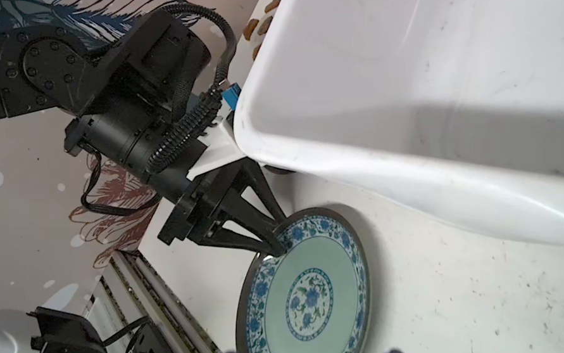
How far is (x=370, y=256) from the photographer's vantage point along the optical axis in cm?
34.3

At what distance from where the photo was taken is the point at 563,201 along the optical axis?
0.12 metres

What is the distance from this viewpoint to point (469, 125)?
1.016 ft

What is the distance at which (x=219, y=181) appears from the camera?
37.1cm

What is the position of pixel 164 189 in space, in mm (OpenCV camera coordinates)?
(-99, 8, 377)

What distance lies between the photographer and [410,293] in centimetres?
30.6

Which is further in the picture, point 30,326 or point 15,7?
point 15,7

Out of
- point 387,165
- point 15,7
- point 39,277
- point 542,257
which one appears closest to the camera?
point 387,165

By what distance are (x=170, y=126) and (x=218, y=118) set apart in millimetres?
46

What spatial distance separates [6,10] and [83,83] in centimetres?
35.9

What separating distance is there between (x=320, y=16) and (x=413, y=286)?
7.55 inches

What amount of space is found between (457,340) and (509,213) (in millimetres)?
164

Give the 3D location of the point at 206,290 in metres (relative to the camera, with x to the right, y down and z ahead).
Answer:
(-0.082, 0.116, 0.499)

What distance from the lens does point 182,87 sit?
38.5cm

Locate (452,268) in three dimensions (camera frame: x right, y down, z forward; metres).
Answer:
(0.116, 0.057, 0.288)

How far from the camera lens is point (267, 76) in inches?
10.99

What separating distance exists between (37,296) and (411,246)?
0.60 meters

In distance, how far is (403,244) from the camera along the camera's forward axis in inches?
12.75

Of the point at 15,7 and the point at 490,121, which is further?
the point at 15,7

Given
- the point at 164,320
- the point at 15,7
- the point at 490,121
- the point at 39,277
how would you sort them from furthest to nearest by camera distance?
the point at 39,277, the point at 15,7, the point at 164,320, the point at 490,121

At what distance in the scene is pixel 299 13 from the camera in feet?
0.94

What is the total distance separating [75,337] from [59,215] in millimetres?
324
